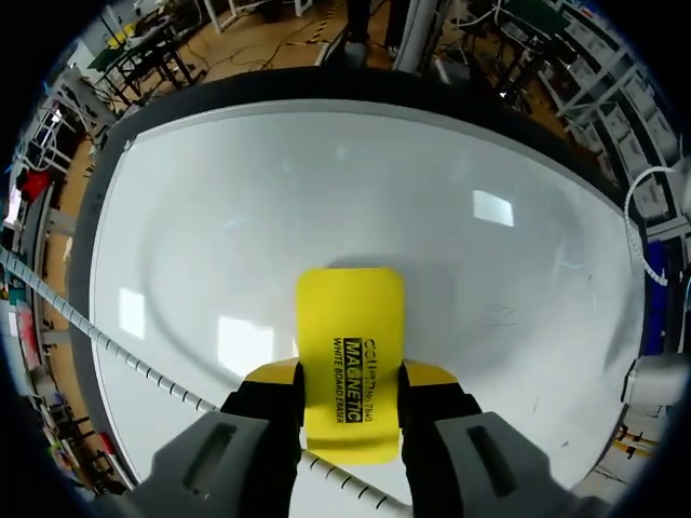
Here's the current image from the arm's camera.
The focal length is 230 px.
Query: Say the depth of the surface at x=530, y=180.
(A) 0.07 metres
(B) 0.30 metres
(C) 0.03 metres
(D) 0.14 metres
Result: D
Query: Say the depth of the surface at x=247, y=201.
(A) 0.47 metres
(B) 0.20 metres
(C) 0.13 metres
(D) 0.31 metres
Result: C
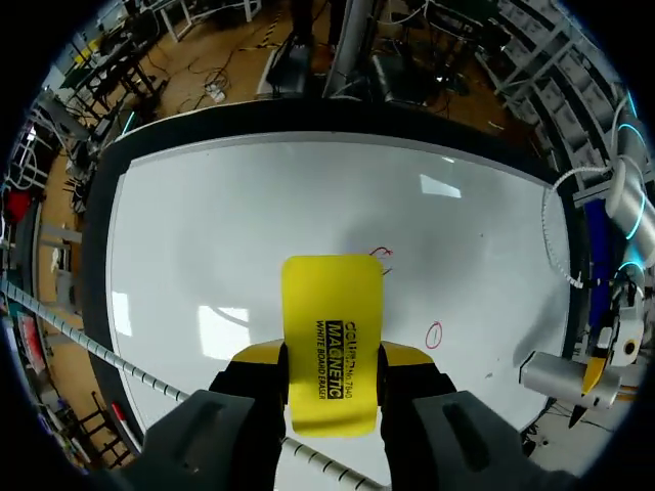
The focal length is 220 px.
Query: Say the depth of the surface at x=476, y=381.
(A) 0.55 metres
(B) 0.21 metres
(C) 0.89 metres
(D) 0.34 metres
Result: B
Query: Say the depth of the surface at x=153, y=240.
(A) 0.43 metres
(B) 0.62 metres
(C) 0.29 metres
(D) 0.20 metres
Result: D
